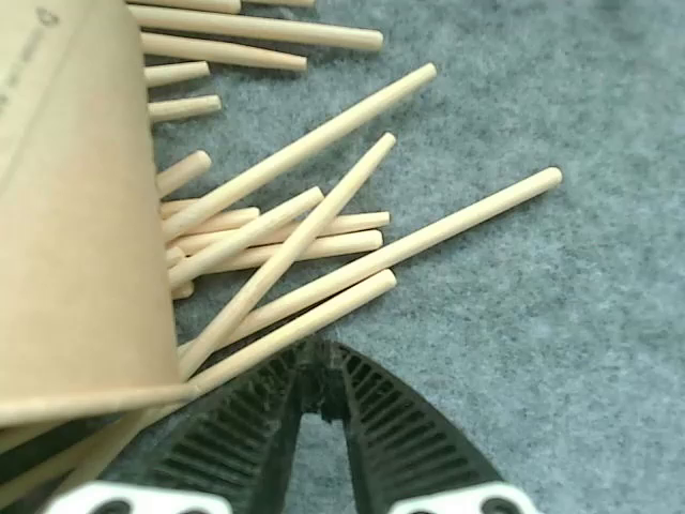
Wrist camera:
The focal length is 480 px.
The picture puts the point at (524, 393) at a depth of 5.4 inches.
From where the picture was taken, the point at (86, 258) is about 3.1 inches away.
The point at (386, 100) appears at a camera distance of 5.6 inches.
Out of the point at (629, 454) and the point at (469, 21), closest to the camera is the point at (629, 454).
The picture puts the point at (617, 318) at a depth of 5.5 inches.
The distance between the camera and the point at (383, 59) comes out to 6.0 inches.
